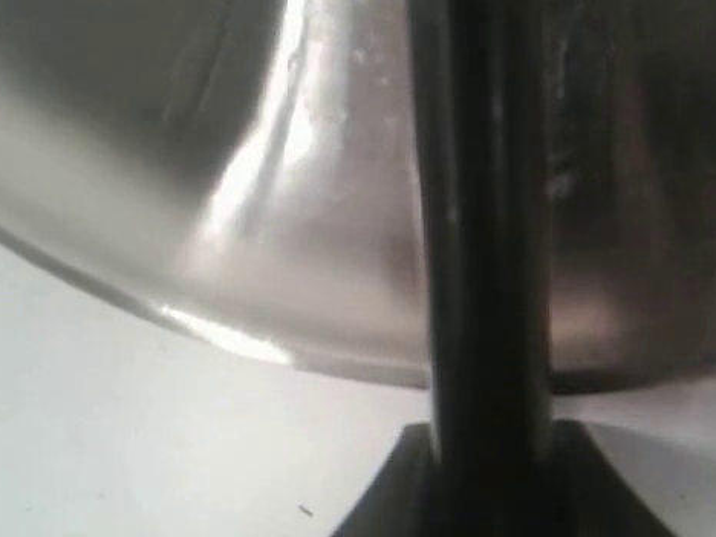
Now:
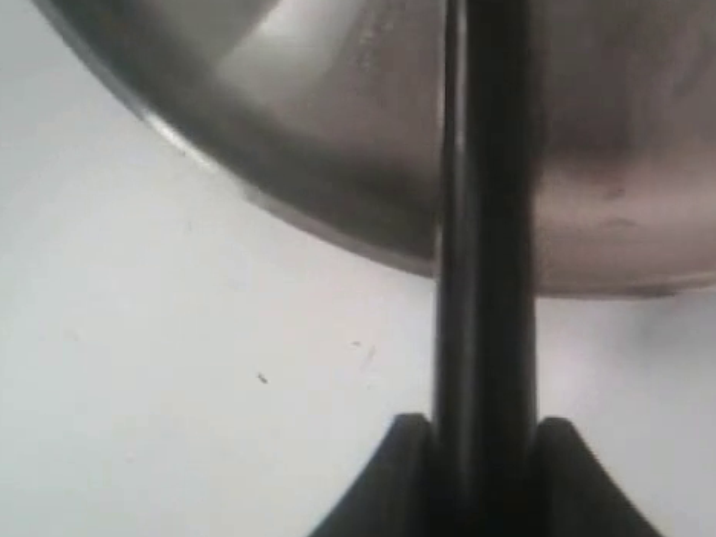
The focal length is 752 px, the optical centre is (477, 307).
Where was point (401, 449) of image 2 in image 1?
on the gripper
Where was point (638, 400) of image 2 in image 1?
out of view
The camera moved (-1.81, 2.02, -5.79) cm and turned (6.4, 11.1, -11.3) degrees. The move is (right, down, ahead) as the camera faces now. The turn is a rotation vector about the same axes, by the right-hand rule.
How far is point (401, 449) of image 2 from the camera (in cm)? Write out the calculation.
Match in image 1: it moves with the camera, so can't triangulate
Depth by eye ≈ 10.6 cm
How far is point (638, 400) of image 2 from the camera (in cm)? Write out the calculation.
Match in image 1: out of view, so can't triangulate
Depth by eye ≈ 17.3 cm
